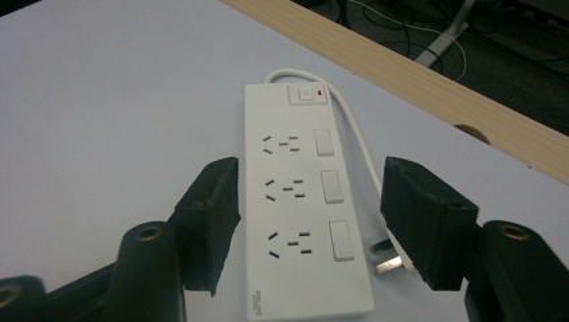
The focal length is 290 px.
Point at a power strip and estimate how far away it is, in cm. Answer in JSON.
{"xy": [306, 267], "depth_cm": 20.3}
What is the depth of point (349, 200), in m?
0.23
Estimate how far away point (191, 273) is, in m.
0.07
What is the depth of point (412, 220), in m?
0.08
